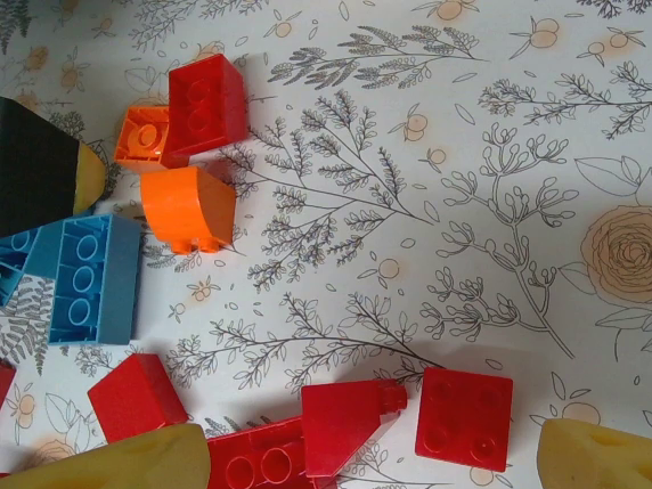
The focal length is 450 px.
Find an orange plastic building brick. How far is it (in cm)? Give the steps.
Position in the image: (188, 205)
Edge pixels: (144, 212), (233, 208)
Apparent size = sqrt((233 - 144)**2 + (212 - 208)**2) = 89 px
Real size ~ 4.0 cm
Depth = focal length * real size / apparent size = 450 * 4.0 / 89 = 20.2 cm
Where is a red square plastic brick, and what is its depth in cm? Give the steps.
Position in the image: (464, 416)
Edge pixels: (420, 413), (509, 425)
Apparent size = sqrt((509 - 420)**2 + (425 - 413)**2) = 90 px
Real size ~ 3.1 cm
Depth = focal length * real size / apparent size = 450 * 3.1 / 90 = 15.5 cm
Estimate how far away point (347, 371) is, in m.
0.19
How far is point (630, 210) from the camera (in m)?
0.17
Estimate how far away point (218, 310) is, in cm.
21.5
